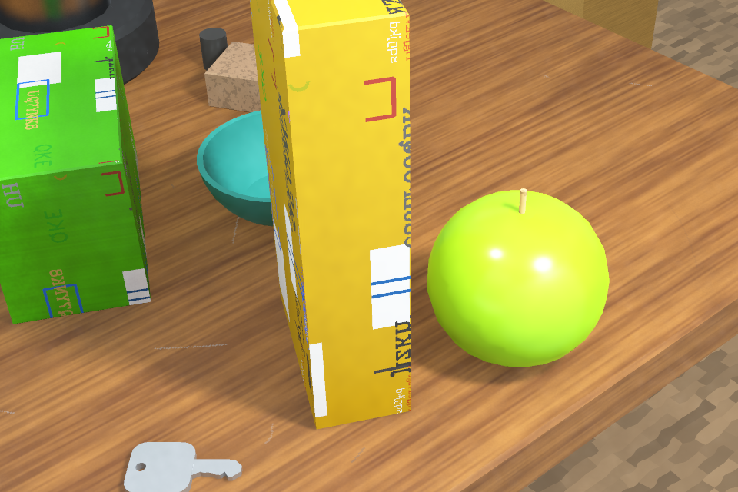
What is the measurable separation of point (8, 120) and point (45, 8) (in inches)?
6.53

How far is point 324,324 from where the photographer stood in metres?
0.39

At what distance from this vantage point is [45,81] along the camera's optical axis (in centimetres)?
48.9

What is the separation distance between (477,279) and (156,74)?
0.31 metres

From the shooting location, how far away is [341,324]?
15.38 inches

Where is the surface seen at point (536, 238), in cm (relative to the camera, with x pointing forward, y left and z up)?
(40.8, -6.3, 0.3)

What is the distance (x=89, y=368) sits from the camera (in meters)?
0.45

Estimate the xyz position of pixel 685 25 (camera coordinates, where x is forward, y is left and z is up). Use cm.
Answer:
(217.0, -63.2, 44.0)

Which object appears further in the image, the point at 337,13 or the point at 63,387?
the point at 63,387

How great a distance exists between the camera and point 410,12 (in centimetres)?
69.9

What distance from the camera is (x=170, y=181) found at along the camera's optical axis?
55.7 cm

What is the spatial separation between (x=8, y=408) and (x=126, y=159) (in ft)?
0.38

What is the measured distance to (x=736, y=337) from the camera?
4.815ft

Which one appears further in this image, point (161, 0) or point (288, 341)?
point (161, 0)

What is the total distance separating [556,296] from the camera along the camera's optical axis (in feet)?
1.33

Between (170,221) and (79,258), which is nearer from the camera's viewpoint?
(79,258)

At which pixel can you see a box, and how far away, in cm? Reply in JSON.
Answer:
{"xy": [68, 178], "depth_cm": 43.6}

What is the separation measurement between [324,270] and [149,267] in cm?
15.6
